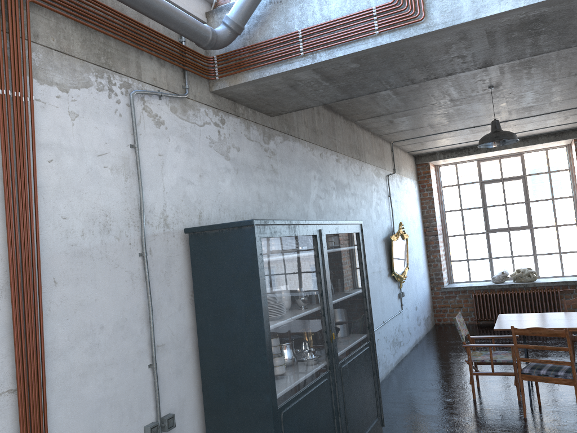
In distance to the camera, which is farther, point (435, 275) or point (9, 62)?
point (435, 275)

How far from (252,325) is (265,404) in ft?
1.68

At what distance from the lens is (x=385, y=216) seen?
28.3 feet

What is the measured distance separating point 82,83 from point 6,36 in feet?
1.65

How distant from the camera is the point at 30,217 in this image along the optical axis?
246 centimetres

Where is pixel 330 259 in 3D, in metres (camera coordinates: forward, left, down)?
(4.56, -0.38, 0.39)

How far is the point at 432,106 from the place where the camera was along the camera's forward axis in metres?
7.23

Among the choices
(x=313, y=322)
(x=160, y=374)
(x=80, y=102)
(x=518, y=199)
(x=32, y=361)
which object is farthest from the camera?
(x=518, y=199)

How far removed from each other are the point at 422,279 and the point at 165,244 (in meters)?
8.37

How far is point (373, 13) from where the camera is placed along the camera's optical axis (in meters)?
3.48

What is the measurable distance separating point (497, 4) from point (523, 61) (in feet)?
9.26

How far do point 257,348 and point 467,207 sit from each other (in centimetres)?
974

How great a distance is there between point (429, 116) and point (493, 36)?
4.38m

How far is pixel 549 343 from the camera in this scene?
8594mm

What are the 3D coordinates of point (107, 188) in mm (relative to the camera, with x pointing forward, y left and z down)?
(2994, 1082, -170)

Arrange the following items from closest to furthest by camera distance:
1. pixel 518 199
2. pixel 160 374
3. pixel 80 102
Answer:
pixel 80 102, pixel 160 374, pixel 518 199

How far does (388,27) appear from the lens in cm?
344

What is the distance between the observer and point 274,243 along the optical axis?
361cm

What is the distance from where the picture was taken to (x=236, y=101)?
444 cm

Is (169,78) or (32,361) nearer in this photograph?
(32,361)

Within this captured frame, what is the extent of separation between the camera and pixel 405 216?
32.8 ft

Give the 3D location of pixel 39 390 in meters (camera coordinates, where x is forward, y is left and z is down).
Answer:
(2.40, 1.20, 0.84)

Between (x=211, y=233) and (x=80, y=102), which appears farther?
(x=211, y=233)
